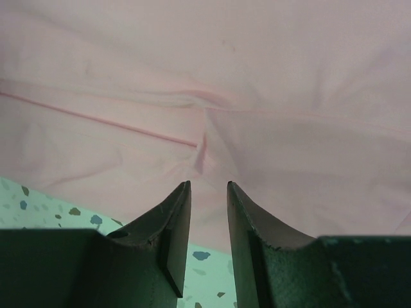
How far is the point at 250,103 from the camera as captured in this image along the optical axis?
210 millimetres

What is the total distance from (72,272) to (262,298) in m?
0.049

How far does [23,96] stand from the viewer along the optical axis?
0.939ft

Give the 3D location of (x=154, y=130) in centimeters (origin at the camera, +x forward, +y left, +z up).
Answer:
(24.4, 5.4, 2.7)

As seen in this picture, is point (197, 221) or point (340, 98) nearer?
point (340, 98)

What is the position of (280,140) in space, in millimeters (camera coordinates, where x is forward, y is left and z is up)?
(210, -58, 14)

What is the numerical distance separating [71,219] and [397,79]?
1.179ft

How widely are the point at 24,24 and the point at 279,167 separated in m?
0.295

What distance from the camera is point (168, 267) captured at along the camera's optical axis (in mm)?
72

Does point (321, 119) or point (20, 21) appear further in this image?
point (20, 21)

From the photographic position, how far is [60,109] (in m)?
0.274

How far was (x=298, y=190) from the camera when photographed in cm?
21.6

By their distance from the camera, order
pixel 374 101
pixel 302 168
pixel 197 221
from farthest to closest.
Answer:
pixel 197 221 → pixel 302 168 → pixel 374 101

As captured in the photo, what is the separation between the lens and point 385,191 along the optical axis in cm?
19.5

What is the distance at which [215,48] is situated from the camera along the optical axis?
20.7 centimetres

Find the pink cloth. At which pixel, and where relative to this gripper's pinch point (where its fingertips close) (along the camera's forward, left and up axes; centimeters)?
[257, 77], offset (5.3, -3.9, 8.3)

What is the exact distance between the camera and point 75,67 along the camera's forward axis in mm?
254

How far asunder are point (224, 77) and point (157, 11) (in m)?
0.083
